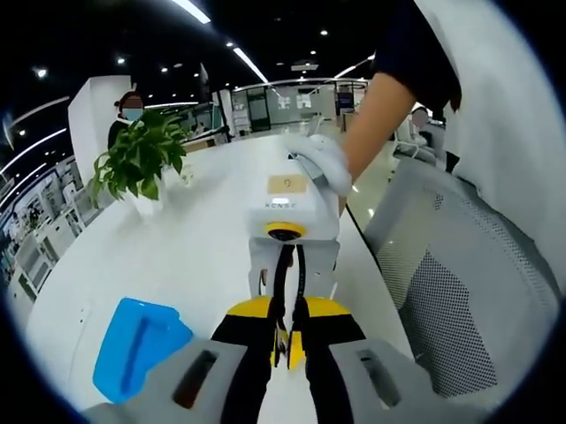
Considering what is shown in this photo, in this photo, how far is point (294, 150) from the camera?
13.2 cm

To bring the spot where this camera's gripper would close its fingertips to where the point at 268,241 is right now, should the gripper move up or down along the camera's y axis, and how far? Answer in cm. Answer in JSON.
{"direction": "up", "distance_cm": 3.2}

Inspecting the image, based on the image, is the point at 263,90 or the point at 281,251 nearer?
the point at 281,251

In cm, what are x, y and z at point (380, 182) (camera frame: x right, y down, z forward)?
(138.4, -44.6, 249.0)

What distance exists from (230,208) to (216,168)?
0.479m

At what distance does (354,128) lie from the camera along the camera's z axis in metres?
0.215

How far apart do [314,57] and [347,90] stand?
156.9 cm

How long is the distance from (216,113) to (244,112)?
4.032 meters

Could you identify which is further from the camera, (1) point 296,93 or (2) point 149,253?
(1) point 296,93

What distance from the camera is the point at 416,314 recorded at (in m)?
0.181

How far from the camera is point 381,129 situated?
203 mm

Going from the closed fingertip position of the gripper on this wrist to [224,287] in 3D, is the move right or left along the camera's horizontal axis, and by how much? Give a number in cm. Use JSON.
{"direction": "left", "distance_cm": 10.1}

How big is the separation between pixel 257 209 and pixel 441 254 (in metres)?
0.237

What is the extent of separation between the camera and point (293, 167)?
126 millimetres

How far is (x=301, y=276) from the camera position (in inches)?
6.32

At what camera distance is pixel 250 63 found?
3585 mm

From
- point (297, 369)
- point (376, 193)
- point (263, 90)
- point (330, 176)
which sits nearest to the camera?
point (330, 176)

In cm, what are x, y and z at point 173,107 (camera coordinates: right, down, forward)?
(-317.4, -295.8, 391.7)

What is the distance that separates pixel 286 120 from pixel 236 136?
1.640m

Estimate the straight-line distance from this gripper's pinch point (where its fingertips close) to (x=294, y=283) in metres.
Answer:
0.150

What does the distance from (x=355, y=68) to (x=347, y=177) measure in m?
6.588

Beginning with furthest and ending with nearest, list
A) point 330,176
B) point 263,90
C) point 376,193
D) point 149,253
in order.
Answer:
point 263,90 → point 376,193 → point 149,253 → point 330,176

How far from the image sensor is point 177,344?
6.00 inches

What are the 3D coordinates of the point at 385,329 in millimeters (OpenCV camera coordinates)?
(119, 142, 171)

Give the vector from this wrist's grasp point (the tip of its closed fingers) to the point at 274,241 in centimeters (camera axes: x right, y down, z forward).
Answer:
(-1.5, -3.2, 5.5)

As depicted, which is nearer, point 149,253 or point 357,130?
point 357,130

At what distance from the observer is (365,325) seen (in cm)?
18.3
